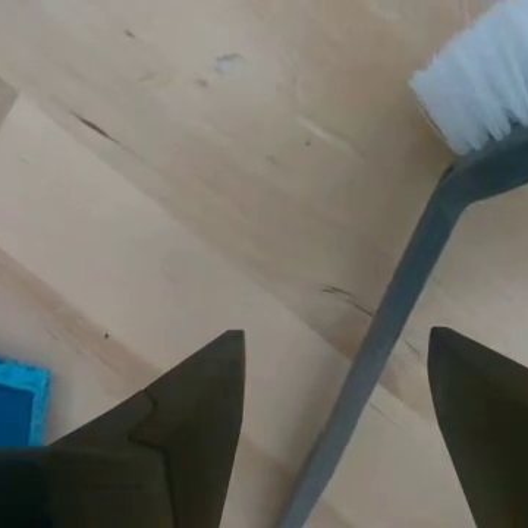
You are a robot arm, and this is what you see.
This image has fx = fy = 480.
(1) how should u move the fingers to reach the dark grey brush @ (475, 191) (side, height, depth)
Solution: Right: 0.025 m / up: 0.037 m / back: 0.003 m
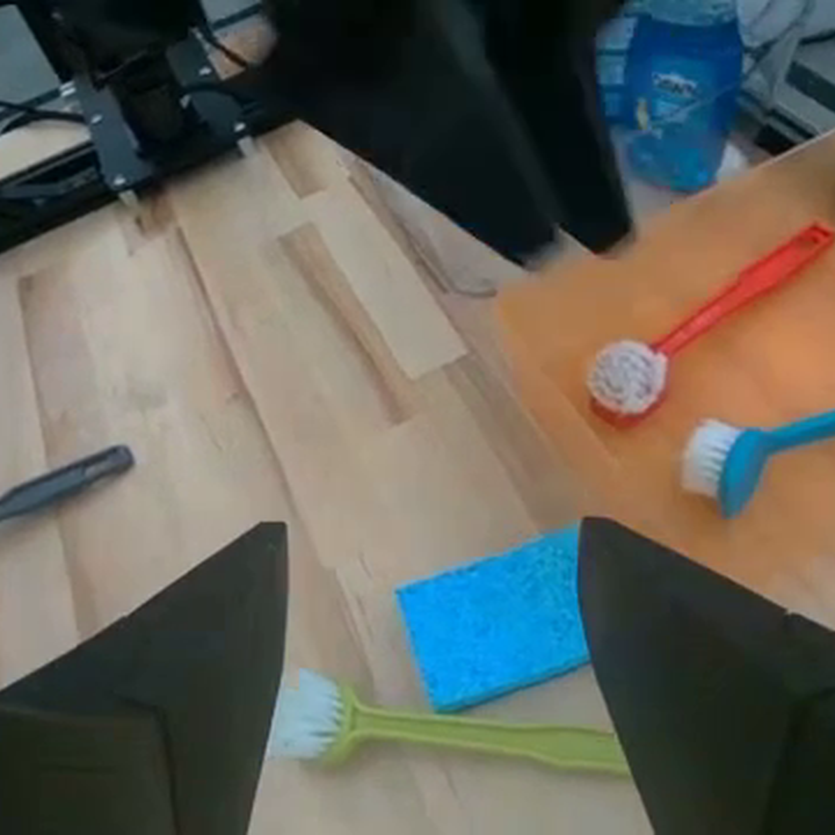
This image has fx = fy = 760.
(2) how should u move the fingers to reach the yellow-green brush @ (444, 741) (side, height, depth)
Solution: Right: 0.023 m / down: 0.188 m / forward: 0.161 m
